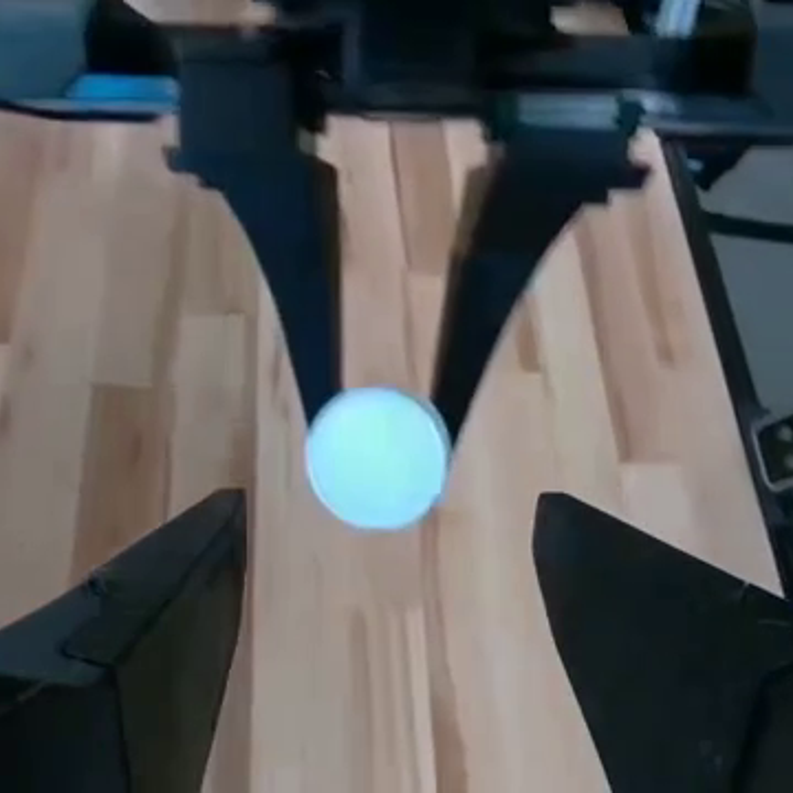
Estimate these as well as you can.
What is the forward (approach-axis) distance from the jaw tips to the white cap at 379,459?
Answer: Projected onto the approach axis, the distance from the fingertips to the white cap at 379,459 comes to 18 mm.
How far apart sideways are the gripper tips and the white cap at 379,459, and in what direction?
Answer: The arm's lateral step to align the jaws with the white cap at 379,459 is 3 mm left.
